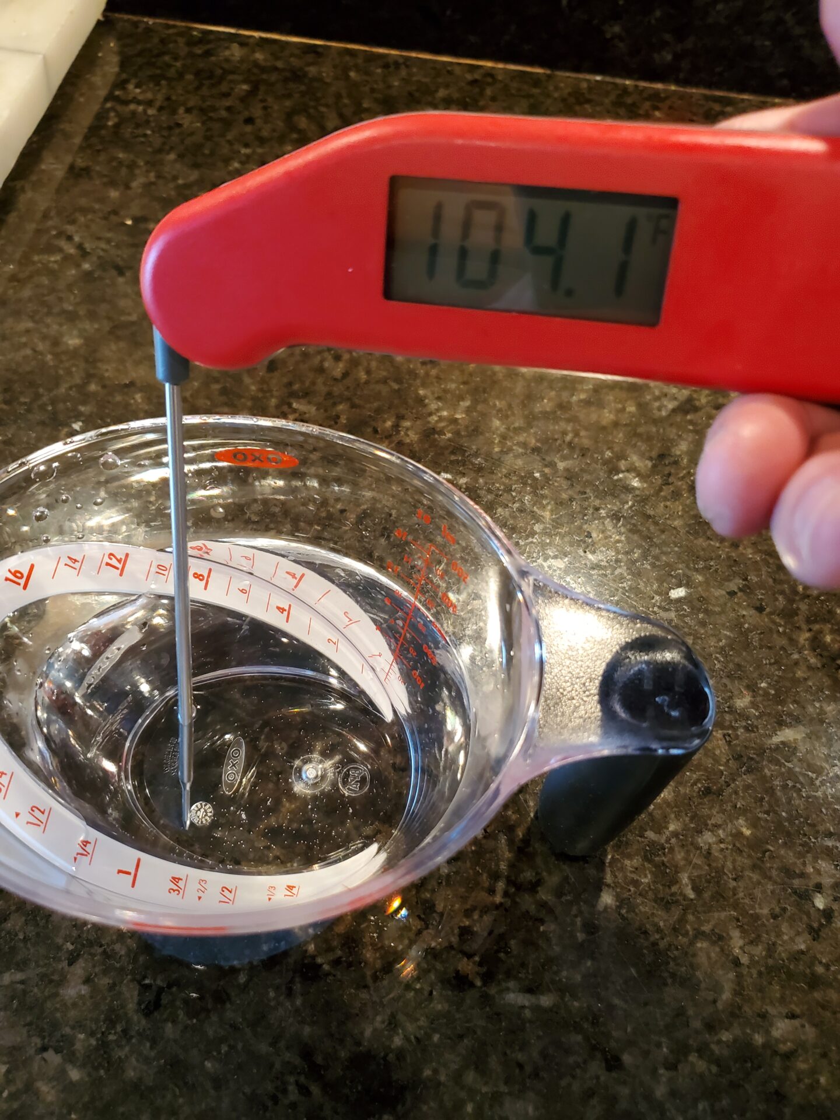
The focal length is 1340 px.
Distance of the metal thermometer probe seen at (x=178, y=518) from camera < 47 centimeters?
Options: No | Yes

Yes

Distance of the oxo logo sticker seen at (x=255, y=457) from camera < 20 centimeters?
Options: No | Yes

No

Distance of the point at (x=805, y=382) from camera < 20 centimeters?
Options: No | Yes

No

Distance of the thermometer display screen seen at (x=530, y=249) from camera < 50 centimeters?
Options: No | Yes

Yes

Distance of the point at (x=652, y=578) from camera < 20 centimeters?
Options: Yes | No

No

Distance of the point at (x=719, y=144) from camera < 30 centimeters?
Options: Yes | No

Yes

